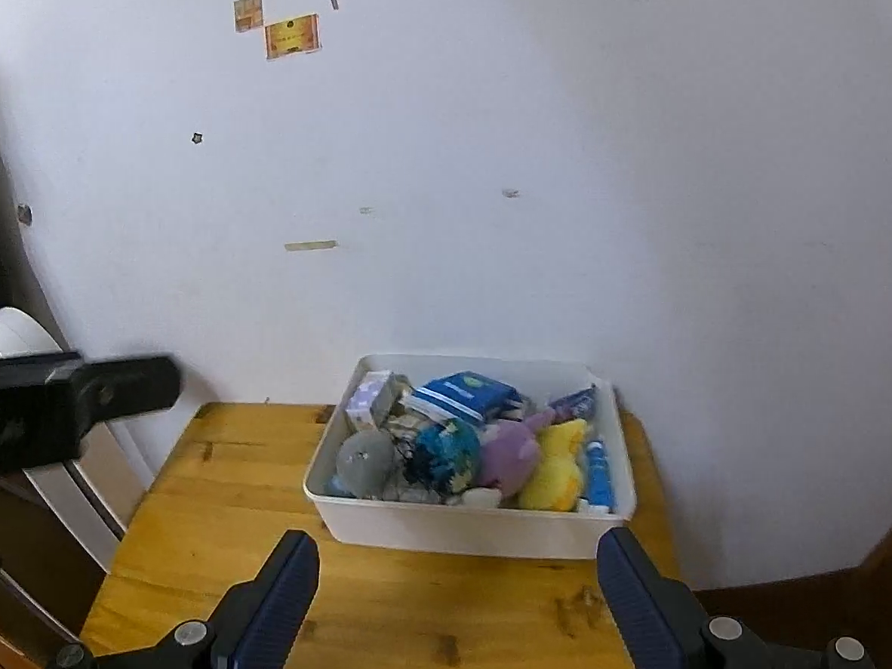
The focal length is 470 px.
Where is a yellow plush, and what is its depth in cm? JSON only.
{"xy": [560, 467], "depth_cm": 38.5}
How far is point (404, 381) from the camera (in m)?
0.51
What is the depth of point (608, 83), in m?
0.32
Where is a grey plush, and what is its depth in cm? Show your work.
Location: (365, 459)
Edges: (365, 431), (365, 497)
Apparent size = 497 - 431 = 66 px
Actual size ≈ 5.8 cm
Depth = focal length * actual size / apparent size = 470 * 5.8 / 66 = 41.3 cm
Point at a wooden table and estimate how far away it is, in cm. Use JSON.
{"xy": [409, 665], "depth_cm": 32.1}
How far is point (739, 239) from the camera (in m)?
0.38
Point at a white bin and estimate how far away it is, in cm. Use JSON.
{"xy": [454, 527], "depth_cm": 36.9}
